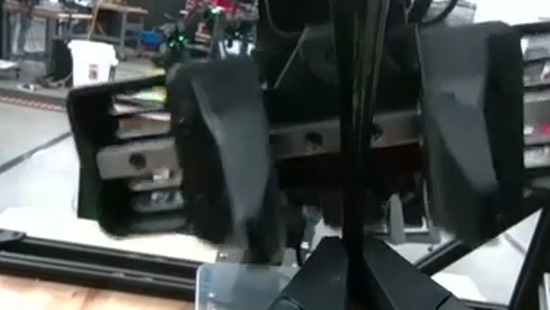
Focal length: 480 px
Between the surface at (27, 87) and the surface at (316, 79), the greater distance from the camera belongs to the surface at (27, 87).
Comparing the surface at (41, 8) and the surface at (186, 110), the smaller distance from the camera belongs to the surface at (186, 110).
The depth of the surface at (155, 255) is 67 cm.
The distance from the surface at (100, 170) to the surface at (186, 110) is 5 cm.
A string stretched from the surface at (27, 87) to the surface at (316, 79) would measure 572 cm.
